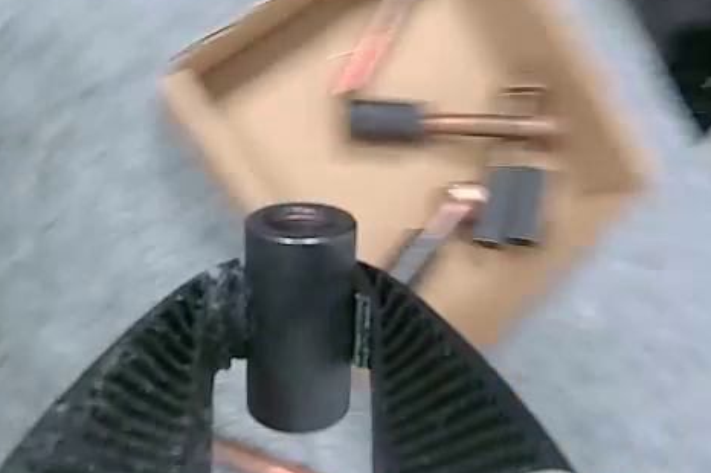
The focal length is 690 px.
<question>Looking at the picture, what's the actual width of the black sleeve near column 301, row 316? I need it in inches.</question>
<answer>0.8 inches</answer>
<question>Say which is more distant from the camera: the black sleeve near column 301, row 316 or the cardboard box near column 206, row 121.</question>
<answer>The cardboard box</answer>
<question>What is the length of the black sleeve near column 301, row 316 at its widest or tallest, whichever is longer? I need it in inches.</question>
<answer>1.7 inches</answer>
